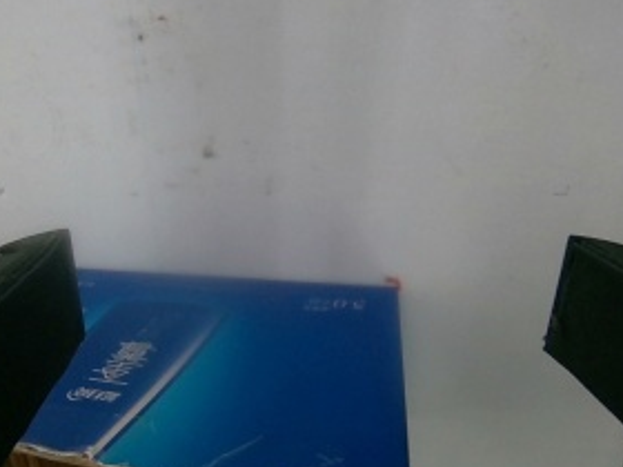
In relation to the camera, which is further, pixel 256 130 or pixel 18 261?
pixel 256 130

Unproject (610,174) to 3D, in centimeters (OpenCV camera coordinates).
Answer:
(15.4, -3.1, 26.5)

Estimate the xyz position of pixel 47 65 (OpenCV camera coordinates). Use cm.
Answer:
(-16.1, -10.2, 27.8)

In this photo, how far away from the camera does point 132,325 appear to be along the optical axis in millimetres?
245

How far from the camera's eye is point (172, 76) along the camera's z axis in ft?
0.89

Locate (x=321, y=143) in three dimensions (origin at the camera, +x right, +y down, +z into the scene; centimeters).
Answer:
(0.5, -5.1, 27.5)

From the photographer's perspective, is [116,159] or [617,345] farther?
[116,159]

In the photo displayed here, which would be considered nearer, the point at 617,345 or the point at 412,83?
the point at 617,345

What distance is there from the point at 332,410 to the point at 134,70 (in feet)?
0.71

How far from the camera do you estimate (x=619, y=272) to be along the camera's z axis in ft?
0.27

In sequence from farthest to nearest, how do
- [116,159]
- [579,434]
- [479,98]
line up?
[579,434], [116,159], [479,98]

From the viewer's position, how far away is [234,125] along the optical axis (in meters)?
0.28

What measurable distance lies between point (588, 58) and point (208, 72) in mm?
195

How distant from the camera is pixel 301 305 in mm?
273

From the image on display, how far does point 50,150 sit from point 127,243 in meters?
0.08

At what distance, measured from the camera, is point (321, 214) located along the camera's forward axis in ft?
0.95

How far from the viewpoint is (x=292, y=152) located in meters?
0.28

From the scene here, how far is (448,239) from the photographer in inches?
11.25

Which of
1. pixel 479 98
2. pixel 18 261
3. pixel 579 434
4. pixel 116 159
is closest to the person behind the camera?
pixel 18 261

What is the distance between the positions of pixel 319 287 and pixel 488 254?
0.10 metres

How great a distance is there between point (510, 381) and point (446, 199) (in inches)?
4.93

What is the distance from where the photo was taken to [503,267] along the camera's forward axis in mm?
288

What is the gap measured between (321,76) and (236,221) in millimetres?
99
